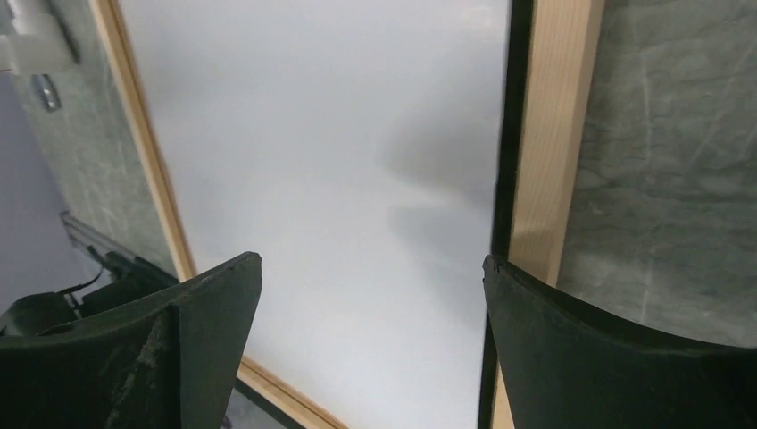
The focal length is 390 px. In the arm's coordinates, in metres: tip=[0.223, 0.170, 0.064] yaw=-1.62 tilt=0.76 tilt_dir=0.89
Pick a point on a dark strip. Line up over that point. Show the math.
Dark strip: pixel (511, 140)
Where the gripper would land: (442, 211)
Offset right in the picture ≈ 0.029 m
Offset up in the picture ≈ 0.040 m
Picture right, in the arm's axes = (cos(yaw), sin(yaw)) = (cos(-1.62), sin(-1.62)) = (-0.049, -0.999)
Picture up, in the arm's axes = (-sin(yaw), cos(yaw)) = (0.999, -0.049)
Move = offset right × picture right + offset up × picture up = 0.029 × (-0.049, -0.999) + 0.040 × (0.999, -0.049) = (0.039, -0.031) m
New position = tip + move = (0.223, 0.170) + (0.039, -0.031) = (0.262, 0.139) m
Length of the move = √(0.039² + (-0.031)²) = 0.050 m
Lined up before the move (within 0.02 m)? 0.050 ≥ 0.02, so no
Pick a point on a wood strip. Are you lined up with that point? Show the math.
Wood strip: pixel (566, 18)
Where the gripper would land: (442, 211)
Offset right in the picture ≈ 0.047 m
Offset up in the picture ≈ 0.084 m
Picture right, in the arm's axes = (cos(yaw), sin(yaw)) = (cos(-1.62), sin(-1.62)) = (-0.049, -0.999)
Picture up, in the arm's axes = (-sin(yaw), cos(yaw)) = (0.999, -0.049)
Move = offset right × picture right + offset up × picture up = 0.047 × (-0.049, -0.999) + 0.084 × (0.999, -0.049) = (0.082, -0.051) m
New position = tip + move = (0.223, 0.170) + (0.082, -0.051) = (0.305, 0.119) m
Length of the move = √(0.082² + (-0.051)²) = 0.097 m
Lined up (within 0.02 m)? 0.097 ≥ 0.02, so no
